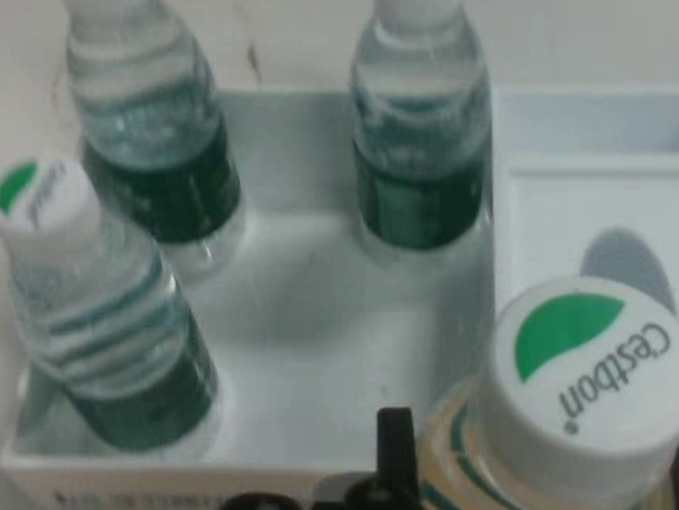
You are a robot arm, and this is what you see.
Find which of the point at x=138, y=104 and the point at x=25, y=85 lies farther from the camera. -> The point at x=25, y=85.
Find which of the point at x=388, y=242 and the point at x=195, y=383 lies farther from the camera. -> The point at x=388, y=242.
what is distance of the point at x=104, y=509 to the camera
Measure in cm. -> 40.4 centimetres.
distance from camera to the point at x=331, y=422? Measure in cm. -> 44.7 centimetres.
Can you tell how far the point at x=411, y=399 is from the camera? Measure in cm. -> 45.1 centimetres.
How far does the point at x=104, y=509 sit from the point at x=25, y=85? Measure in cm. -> 28.6 centimetres.
